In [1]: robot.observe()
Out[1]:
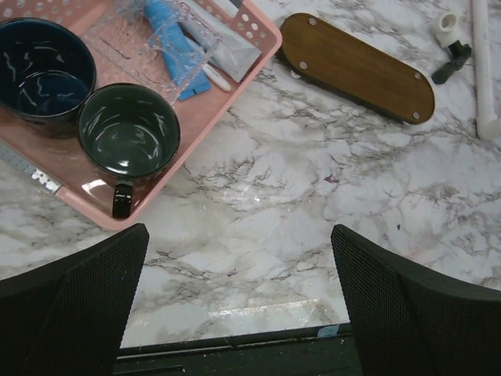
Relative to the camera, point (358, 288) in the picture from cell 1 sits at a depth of 115 millimetres.
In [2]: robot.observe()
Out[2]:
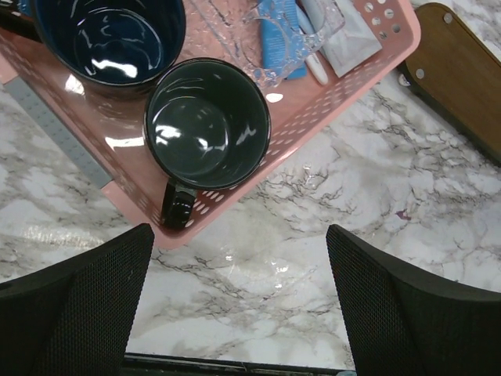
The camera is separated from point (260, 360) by 342 millimetres.
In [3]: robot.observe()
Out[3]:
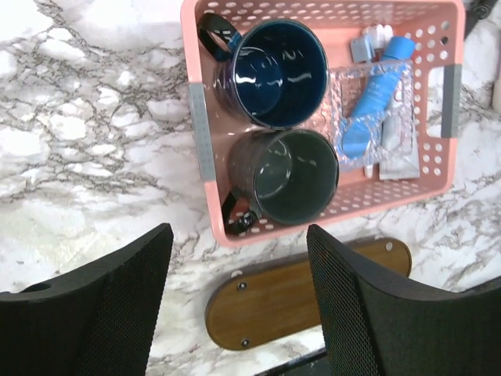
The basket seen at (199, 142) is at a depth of 249 millimetres.
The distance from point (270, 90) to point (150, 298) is 269 millimetres.
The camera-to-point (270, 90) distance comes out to 333 millimetres.
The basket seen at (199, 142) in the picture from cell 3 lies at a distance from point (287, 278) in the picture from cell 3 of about 213 millimetres.
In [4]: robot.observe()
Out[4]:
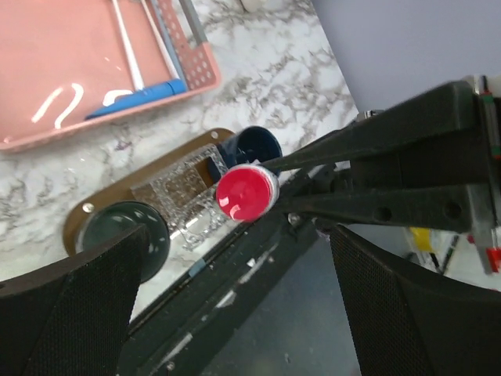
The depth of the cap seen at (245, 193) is 152 millimetres.
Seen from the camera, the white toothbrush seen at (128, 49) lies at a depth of 438 millimetres.
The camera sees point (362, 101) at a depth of 807 millimetres.
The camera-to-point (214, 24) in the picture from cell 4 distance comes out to 551 millimetres.
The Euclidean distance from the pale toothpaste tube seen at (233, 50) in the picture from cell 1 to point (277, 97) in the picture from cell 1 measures 94 millimetres.
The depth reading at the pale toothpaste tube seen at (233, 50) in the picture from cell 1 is 392 millimetres.
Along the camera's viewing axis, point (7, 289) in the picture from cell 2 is 74 millimetres out.
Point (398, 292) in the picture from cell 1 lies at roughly 83 millimetres from the camera.
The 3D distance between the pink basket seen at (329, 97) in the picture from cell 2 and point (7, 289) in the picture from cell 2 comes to 280 millimetres.
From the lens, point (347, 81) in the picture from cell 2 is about 303 millimetres away.
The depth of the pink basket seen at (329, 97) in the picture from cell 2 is 293 millimetres.
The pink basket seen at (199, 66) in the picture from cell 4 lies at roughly 458 millimetres from the camera.
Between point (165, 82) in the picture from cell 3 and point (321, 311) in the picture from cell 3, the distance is 268 millimetres.
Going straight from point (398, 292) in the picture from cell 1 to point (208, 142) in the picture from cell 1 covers 345 millimetres.
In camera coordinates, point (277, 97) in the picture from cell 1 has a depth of 450 millimetres.
